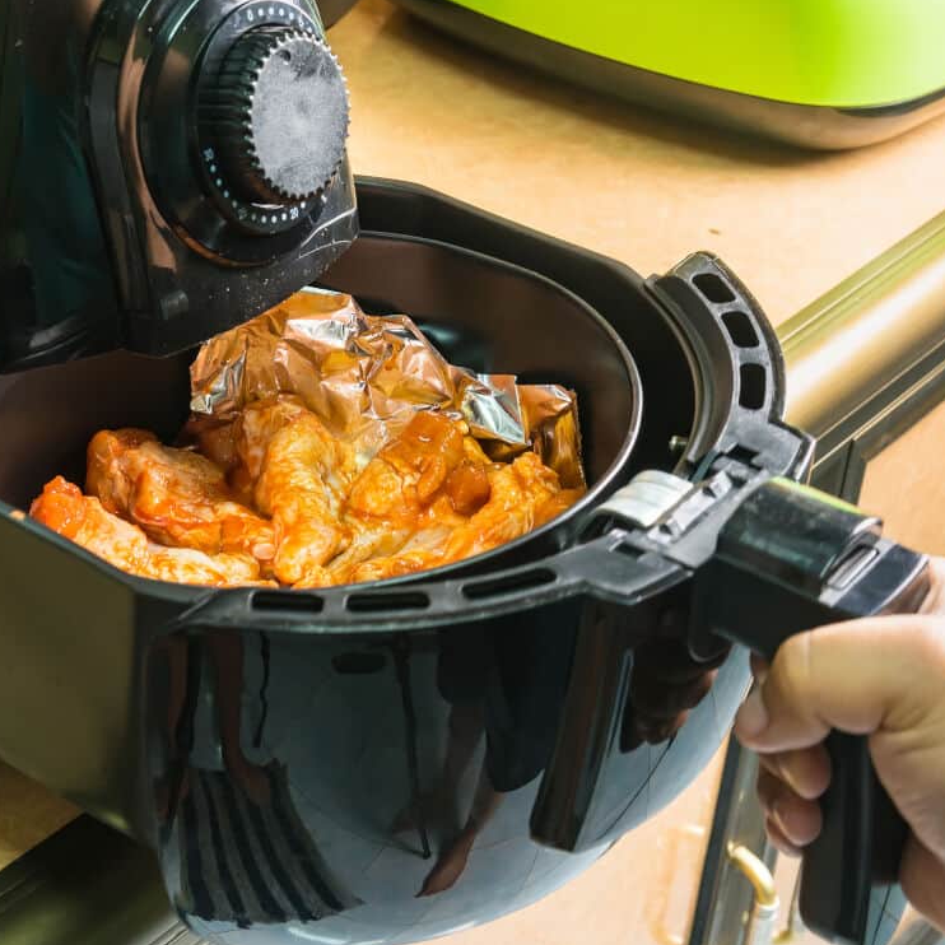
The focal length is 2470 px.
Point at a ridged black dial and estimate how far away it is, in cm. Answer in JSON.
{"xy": [277, 115], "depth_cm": 69.8}
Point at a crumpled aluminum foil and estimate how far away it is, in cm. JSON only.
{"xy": [361, 373], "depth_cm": 86.6}
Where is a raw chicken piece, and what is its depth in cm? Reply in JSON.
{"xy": [133, 541], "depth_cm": 78.3}
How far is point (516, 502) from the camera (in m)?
0.795
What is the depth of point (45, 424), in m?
0.835
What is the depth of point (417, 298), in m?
0.880
